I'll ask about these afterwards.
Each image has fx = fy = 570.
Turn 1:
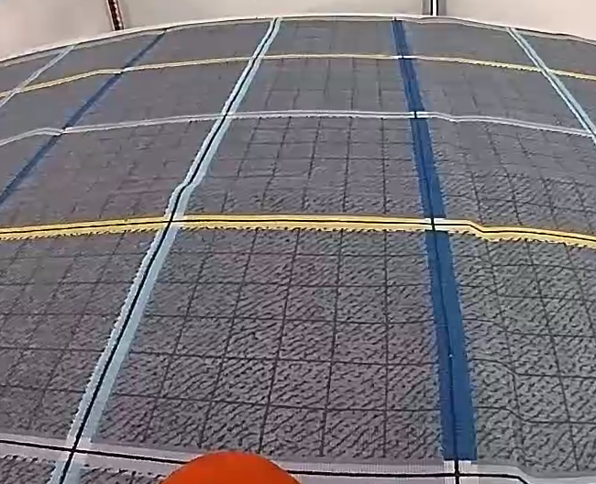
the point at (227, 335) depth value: 173 mm
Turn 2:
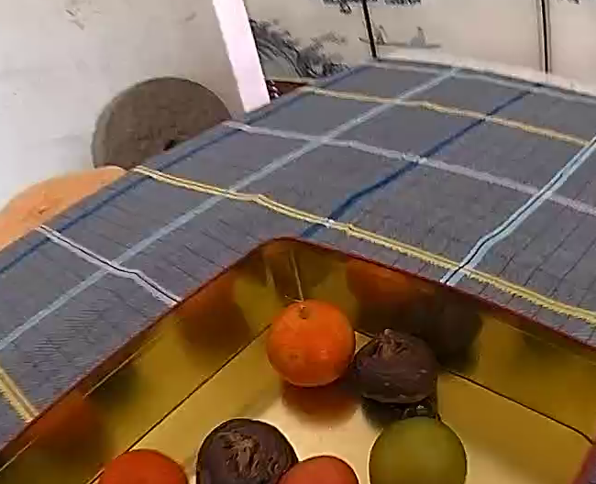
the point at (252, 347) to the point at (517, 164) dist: 257 mm
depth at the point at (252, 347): 281 mm
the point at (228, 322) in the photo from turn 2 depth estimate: 267 mm
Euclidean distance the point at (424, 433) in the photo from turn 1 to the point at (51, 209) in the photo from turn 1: 198 mm
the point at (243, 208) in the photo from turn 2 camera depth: 412 mm
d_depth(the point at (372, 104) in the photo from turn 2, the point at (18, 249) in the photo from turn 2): 112 mm
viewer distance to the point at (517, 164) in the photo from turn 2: 408 mm
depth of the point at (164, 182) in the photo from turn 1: 257 mm
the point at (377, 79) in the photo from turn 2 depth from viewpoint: 634 mm
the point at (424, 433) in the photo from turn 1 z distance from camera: 139 mm
